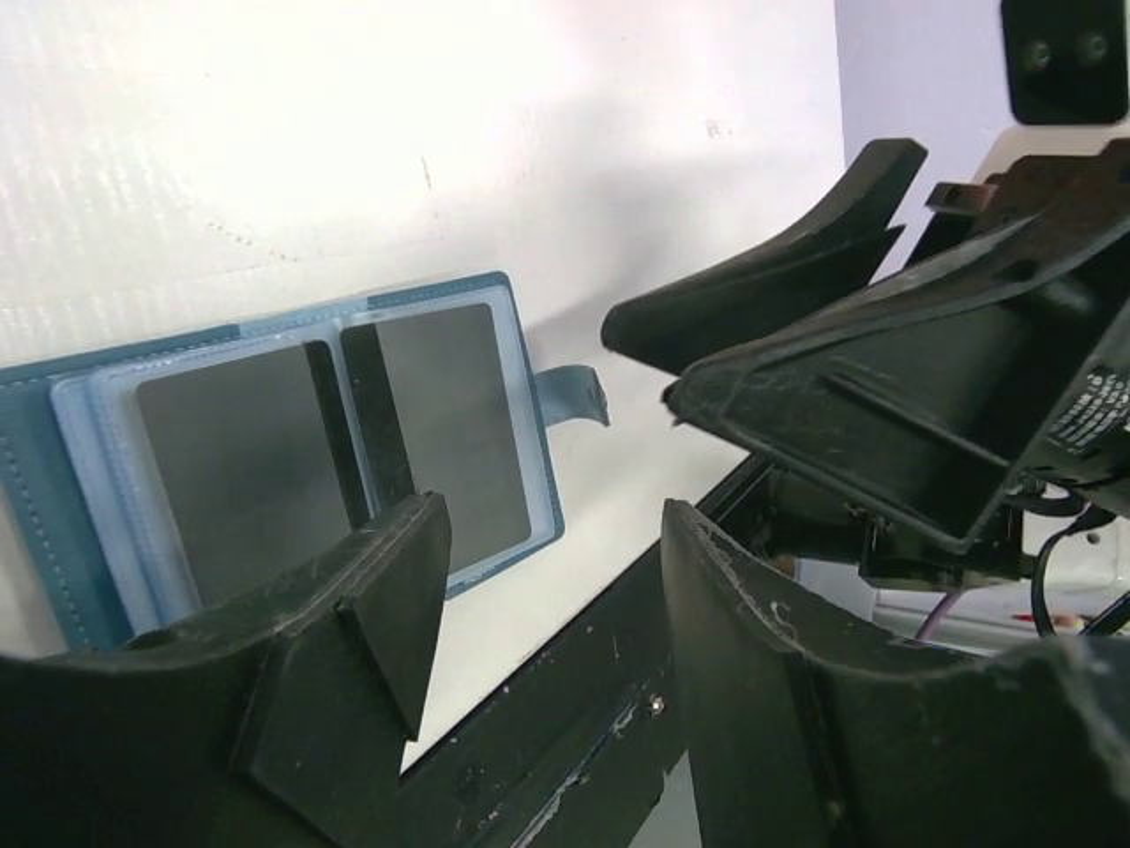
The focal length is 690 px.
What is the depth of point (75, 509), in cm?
15.1
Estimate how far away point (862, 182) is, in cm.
22.3
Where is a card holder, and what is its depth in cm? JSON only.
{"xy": [189, 469], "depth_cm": 16.5}
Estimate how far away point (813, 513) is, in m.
0.445
